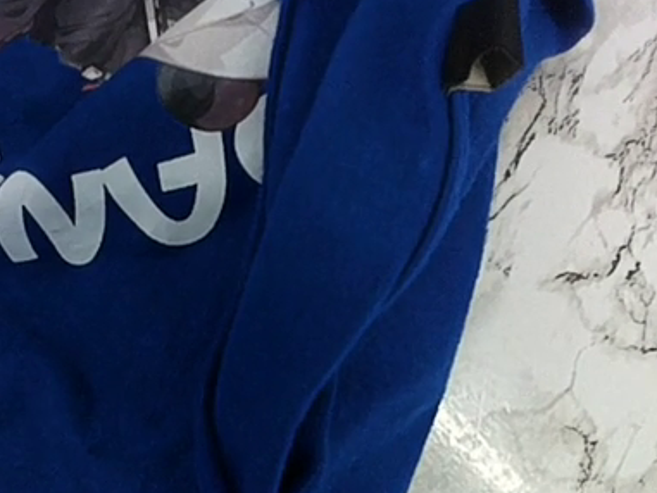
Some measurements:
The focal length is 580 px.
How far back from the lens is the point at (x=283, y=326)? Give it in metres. 0.10 metres
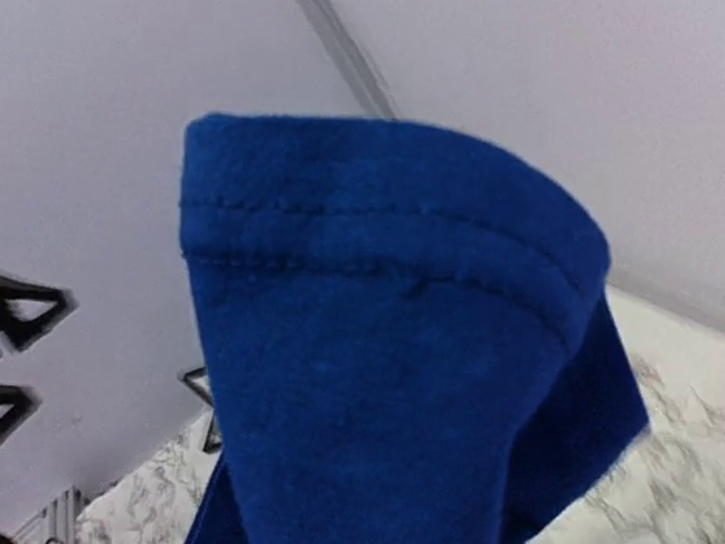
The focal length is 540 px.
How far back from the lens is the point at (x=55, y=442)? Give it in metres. 0.67 metres
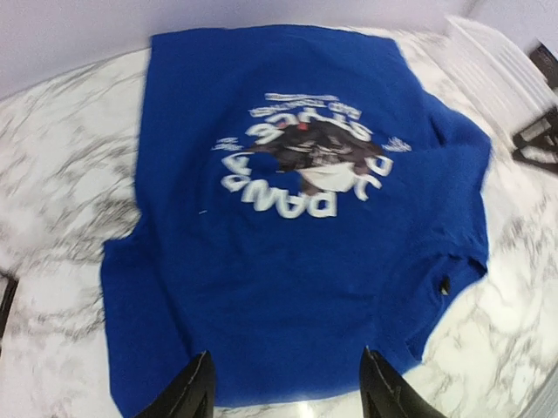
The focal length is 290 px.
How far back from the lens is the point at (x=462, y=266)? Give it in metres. 0.28 metres
